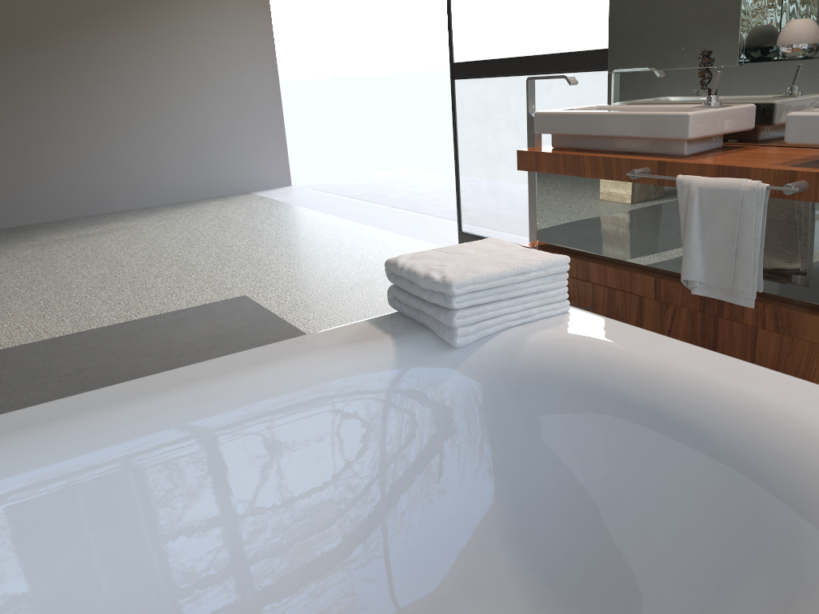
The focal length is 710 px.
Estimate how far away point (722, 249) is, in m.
2.08
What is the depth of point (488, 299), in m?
1.54
